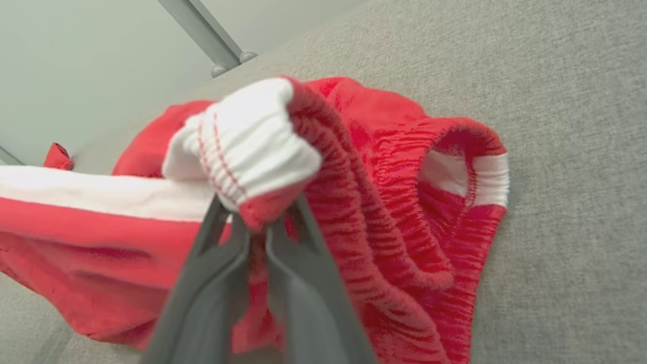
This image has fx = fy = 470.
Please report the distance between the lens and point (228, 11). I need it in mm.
752 mm

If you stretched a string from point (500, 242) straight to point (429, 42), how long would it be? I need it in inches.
5.7 in

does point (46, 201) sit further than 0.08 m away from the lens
yes

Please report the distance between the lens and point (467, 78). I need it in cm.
24.4 cm

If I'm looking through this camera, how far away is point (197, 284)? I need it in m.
0.072 m

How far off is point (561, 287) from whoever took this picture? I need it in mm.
164 mm

